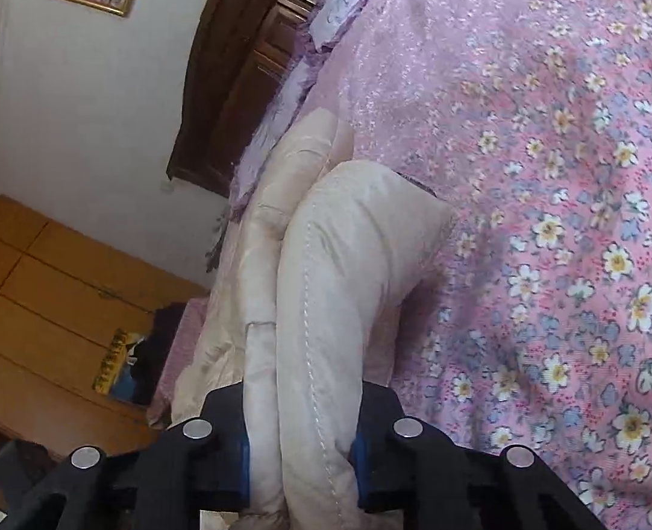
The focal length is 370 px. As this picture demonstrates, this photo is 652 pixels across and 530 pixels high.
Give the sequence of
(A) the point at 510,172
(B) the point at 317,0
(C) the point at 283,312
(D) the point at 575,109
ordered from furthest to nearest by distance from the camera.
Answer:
(B) the point at 317,0, (A) the point at 510,172, (D) the point at 575,109, (C) the point at 283,312

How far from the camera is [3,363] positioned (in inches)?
60.47

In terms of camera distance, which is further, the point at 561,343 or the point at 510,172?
the point at 510,172

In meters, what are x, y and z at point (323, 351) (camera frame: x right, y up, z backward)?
(0.000, -0.021, -0.090)

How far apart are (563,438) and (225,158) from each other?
202.5 centimetres

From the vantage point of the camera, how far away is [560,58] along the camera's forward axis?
0.134m

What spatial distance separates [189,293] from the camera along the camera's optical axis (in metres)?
2.680

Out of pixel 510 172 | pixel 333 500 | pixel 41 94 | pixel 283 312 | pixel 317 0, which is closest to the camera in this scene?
pixel 333 500

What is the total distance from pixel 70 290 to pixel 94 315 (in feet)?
0.892

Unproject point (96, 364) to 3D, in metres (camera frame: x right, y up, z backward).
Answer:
(-1.407, -0.620, -1.927)

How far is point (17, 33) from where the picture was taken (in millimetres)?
1333

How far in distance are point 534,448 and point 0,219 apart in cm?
326.3

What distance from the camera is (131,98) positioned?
5.749 ft

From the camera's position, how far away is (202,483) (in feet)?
0.208

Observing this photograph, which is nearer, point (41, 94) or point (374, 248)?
point (374, 248)

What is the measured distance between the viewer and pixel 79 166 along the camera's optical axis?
203.9 cm

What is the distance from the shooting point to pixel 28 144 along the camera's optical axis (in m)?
1.880

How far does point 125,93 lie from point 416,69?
2.003 meters

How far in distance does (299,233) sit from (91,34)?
2.238 m

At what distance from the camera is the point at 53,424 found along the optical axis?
5.054ft

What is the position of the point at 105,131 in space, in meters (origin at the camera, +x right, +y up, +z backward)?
(-1.338, 0.830, -1.884)

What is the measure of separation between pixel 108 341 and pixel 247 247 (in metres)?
2.438

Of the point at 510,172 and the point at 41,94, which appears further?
the point at 41,94
